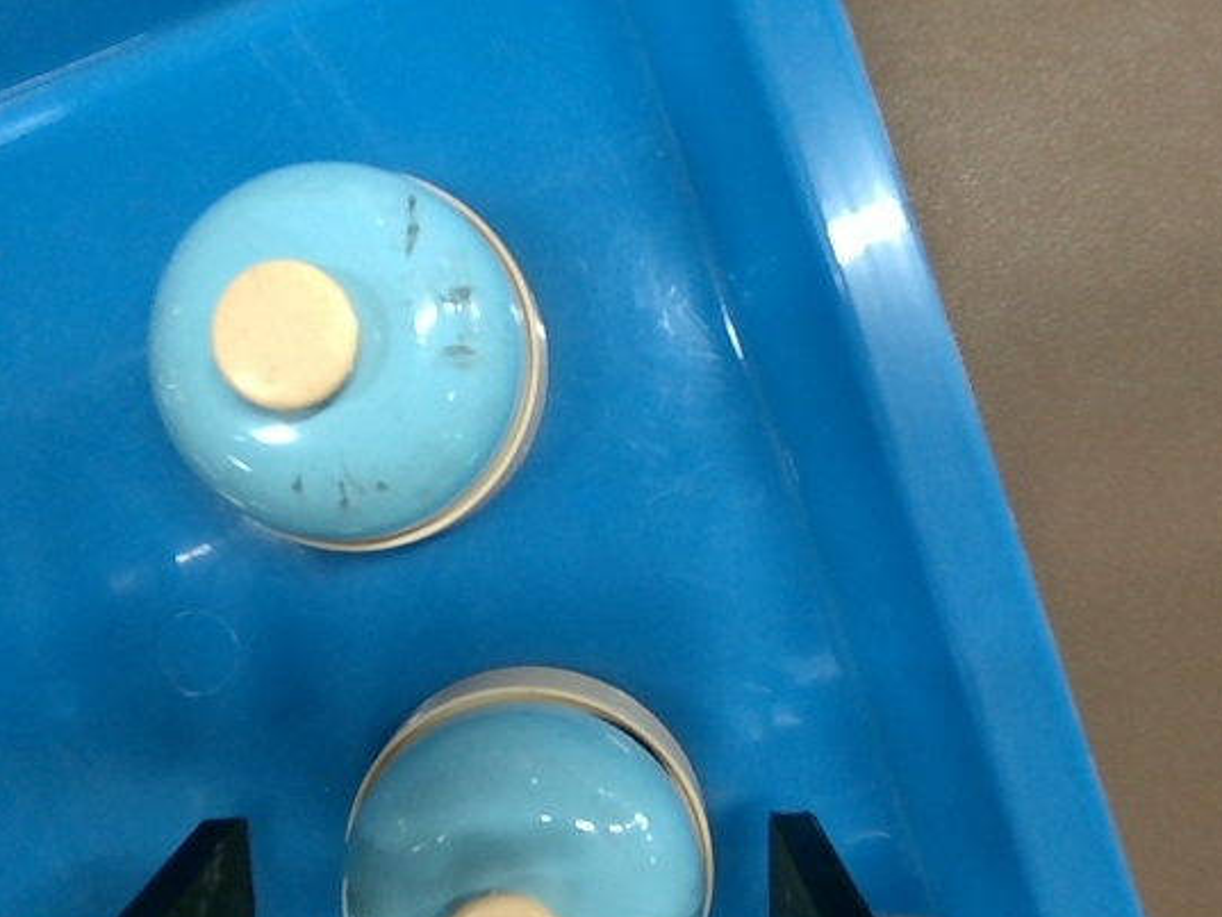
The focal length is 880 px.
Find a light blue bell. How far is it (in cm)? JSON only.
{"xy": [522, 874], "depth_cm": 12.7}
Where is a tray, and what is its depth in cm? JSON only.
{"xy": [927, 417], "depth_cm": 12.8}
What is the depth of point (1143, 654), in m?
0.16
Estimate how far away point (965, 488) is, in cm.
12.8
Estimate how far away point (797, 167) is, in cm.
12.7
